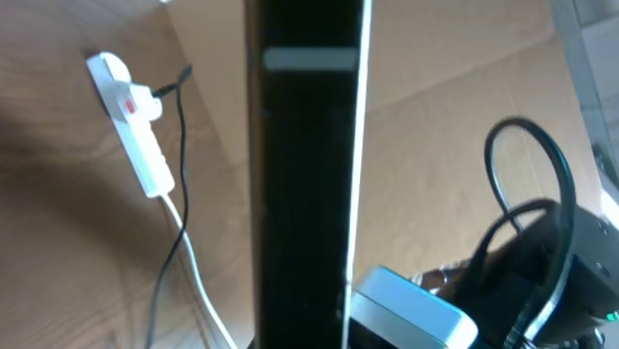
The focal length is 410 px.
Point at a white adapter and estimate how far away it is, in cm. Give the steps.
Pixel: (134, 108)
Opposite edges: (109, 54), (171, 188)
Span in the image = sqrt((171 - 109)^2 + (188 - 54)^2) = 148 px
True span ≈ 20.3 cm
Distance from the camera = focal length * true span / span in the image = 410 * 20.3 / 148 = 56.2 cm
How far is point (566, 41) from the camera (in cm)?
270.7
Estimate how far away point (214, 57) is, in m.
0.968
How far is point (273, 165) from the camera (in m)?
0.048
